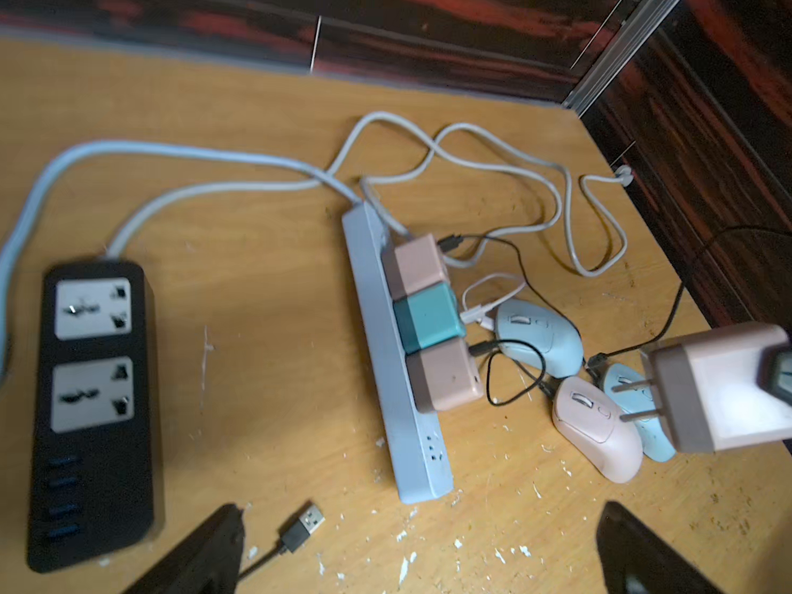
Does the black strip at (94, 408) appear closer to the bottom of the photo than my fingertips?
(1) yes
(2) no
(2)
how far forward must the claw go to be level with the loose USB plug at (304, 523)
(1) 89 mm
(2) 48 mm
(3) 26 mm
(1)
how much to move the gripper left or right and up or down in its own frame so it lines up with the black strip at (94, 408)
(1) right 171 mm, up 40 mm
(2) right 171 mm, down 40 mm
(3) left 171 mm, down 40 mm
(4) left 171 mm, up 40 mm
(3)
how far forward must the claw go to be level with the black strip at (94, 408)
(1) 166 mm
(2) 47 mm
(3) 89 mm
(3)
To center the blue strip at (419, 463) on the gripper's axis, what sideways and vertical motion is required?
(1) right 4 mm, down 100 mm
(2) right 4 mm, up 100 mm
(1)
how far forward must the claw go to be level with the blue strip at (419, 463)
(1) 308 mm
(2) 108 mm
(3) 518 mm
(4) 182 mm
(2)
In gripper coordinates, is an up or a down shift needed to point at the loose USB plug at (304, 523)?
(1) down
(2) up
(1)
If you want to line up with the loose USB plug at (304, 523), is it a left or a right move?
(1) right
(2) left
(2)
